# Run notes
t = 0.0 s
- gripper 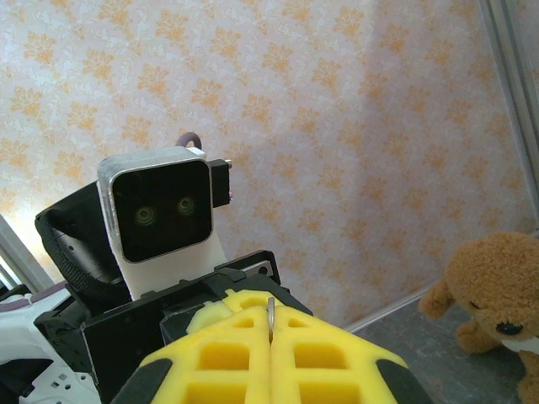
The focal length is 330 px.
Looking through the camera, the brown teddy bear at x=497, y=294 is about 35.2cm away.
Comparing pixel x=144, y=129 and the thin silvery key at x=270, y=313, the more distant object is pixel x=144, y=129.
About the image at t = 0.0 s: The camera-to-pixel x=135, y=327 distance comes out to 13.7cm.
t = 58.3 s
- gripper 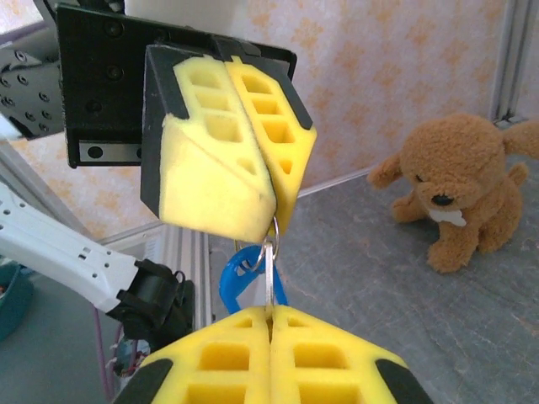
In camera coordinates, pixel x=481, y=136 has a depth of 36.9cm.
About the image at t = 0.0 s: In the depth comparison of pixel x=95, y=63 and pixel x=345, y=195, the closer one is pixel x=95, y=63.
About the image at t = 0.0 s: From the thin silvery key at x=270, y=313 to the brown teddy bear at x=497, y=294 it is 36.9cm.
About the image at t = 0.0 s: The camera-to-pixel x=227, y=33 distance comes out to 57.5cm.
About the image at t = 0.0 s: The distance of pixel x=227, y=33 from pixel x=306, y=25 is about 14.0cm.
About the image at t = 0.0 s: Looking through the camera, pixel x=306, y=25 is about 58.5cm away.
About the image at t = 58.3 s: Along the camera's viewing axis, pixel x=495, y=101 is 73.0cm out.
